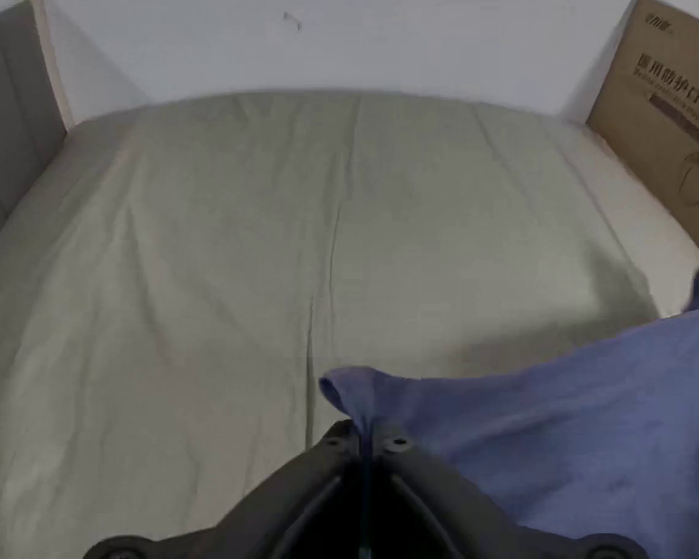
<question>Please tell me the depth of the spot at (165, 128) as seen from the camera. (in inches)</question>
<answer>23.5 in</answer>
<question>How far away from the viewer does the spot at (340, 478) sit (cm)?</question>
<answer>7.9 cm</answer>
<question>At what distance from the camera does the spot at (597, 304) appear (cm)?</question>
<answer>39.5 cm</answer>
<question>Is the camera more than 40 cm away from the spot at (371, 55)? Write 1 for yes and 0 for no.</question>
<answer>1</answer>
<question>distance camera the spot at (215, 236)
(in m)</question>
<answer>0.415 m</answer>
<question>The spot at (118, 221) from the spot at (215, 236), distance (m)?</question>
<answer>0.164 m</answer>
